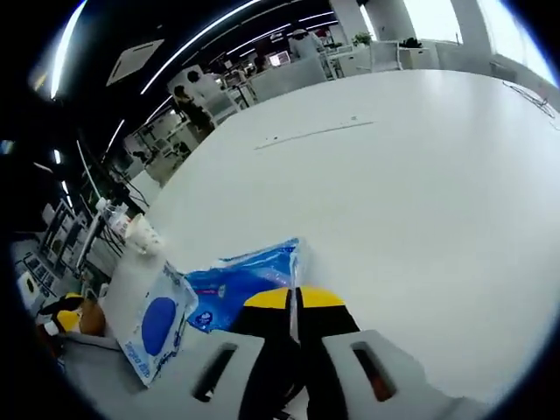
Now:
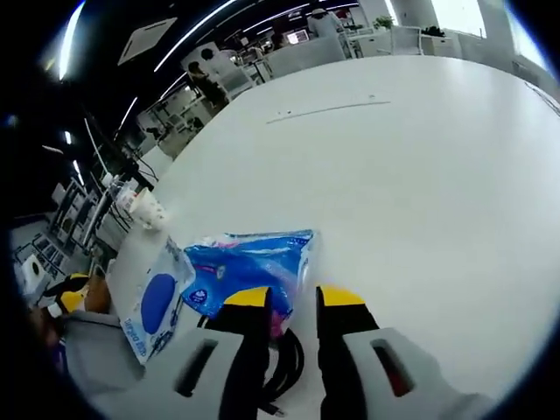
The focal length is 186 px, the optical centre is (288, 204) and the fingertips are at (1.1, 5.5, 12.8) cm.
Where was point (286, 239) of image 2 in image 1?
[276, 250]
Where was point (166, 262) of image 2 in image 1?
[165, 286]
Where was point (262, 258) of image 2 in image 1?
[257, 268]
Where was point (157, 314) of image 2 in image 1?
[159, 336]
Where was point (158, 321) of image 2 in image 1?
[161, 343]
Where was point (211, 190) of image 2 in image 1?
[204, 216]
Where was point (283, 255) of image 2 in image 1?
[275, 261]
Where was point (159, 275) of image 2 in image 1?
[159, 298]
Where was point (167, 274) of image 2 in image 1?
[167, 297]
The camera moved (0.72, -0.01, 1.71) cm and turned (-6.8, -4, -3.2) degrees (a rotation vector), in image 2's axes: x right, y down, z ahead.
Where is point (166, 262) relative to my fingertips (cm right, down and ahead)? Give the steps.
Match in image 1: (165, 286)
Lens distortion: too large to triangulate
Depth by eye ≈ 24.2 cm
Right of the camera ≈ -19.8 cm
Down from the camera ≈ 9.4 cm
Offset = (right, down, depth) - fingertips = (-19.8, 9.4, 24.2) - (1.1, 5.5, 12.8) = (-20.9, 3.9, 11.4) cm
Between the fingers? no
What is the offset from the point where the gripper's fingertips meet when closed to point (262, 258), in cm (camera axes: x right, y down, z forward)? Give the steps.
Match in image 1: (257, 268)
Lens distortion: too large to triangulate
Depth by eye ≈ 13.5 cm
Right of the camera ≈ -1.9 cm
Down from the camera ≈ 4.1 cm
Offset = (right, down, depth) - fingertips = (-1.9, 4.1, 13.5) - (1.1, 5.5, 12.8) = (-3.0, -1.4, 0.7) cm
Between the fingers? maybe
